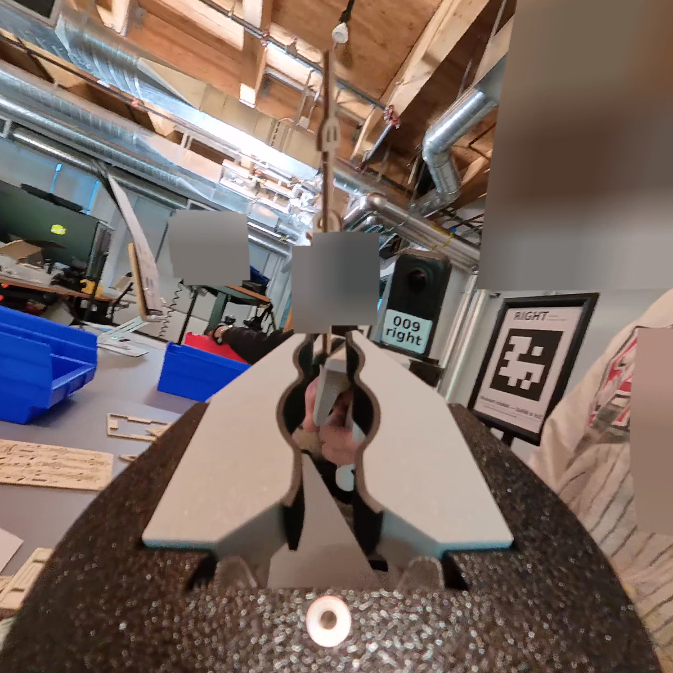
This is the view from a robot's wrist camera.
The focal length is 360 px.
the framed marker sign @ <525, 361> vs the spire @ <325, 136>, which is further away
Answer:
The framed marker sign
Please determine how far apart the framed marker sign @ <525, 361> and the spire @ <325, 136> are.
Answer:
81 centimetres
How far do you reckon pixel <34, 377> is from pixel <598, 309>?
Answer:
341 centimetres
Could you work out the distance between pixel <95, 107> and pixel <236, 118>?
Answer:
290 centimetres
How far is pixel <139, 63> from me, looking through this camera?
Answer:
324 centimetres
Need depth of pixel <205, 132> from the camera.
Answer:
459 centimetres
How far off is pixel <598, 309> from whoever took this picture?
Answer:
285 centimetres
